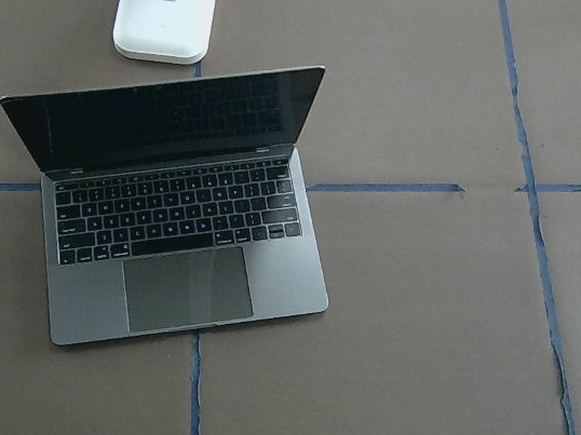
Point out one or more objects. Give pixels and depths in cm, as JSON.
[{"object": "grey laptop", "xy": [110, 162], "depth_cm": 89.5}, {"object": "white desk lamp", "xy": [165, 9], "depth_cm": 96.5}]
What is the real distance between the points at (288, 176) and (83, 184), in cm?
24.2
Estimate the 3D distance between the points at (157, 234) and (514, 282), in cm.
41.0
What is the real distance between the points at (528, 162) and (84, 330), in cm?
56.3
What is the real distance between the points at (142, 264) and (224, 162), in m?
0.161
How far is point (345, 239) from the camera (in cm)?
87.4
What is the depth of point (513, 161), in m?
0.912
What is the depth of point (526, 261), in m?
0.863
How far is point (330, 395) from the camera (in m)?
0.814
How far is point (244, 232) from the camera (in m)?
0.863
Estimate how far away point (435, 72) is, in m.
0.960
